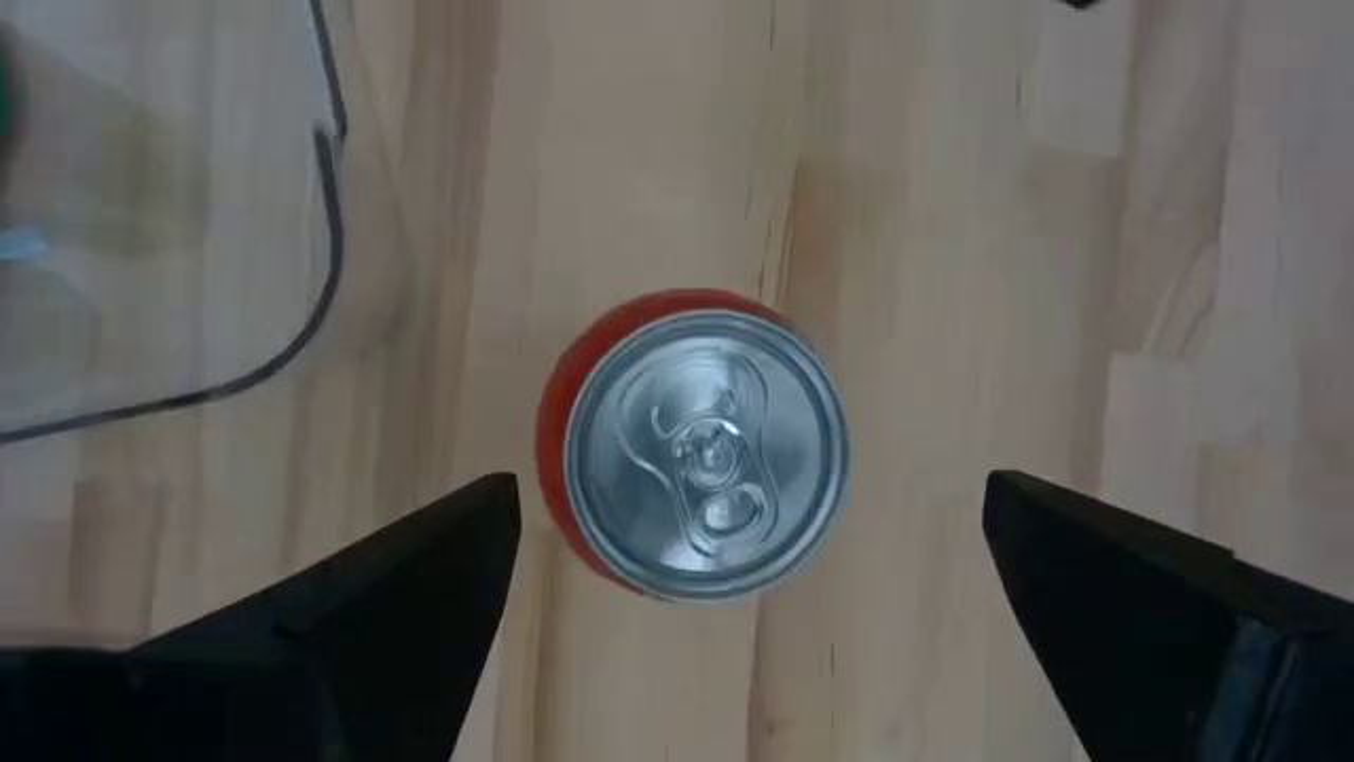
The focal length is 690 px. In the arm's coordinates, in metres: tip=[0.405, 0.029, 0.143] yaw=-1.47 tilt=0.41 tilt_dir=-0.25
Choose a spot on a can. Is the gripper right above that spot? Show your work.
Can: pixel (692, 447)
Going straight down, the gripper lands at: (721, 493)
Gap right in the image ≈ -0.005 m
Gap up in the image ≈ 0.009 m
Image right, in the arm's axes = (cos(yaw), sin(yaw)) = (cos(-1.47), sin(-1.47)) = (0.101, -0.995)
Image up, in the arm's axes = (-sin(yaw), cos(yaw)) = (0.995, 0.101)
Move = gap right × image right + gap up × image up = -0.005 × (0.101, -0.995) + 0.009 × (0.995, 0.101) = (0.008, 0.006) m
New position = tip + move = (0.405, 0.029) + (0.008, 0.006) = (0.413, 0.035) m
Distance to move = √(0.008² + 0.006²) = 0.010 m
Lined up (within 0.02 m)? 0.010 < 0.02, so yes
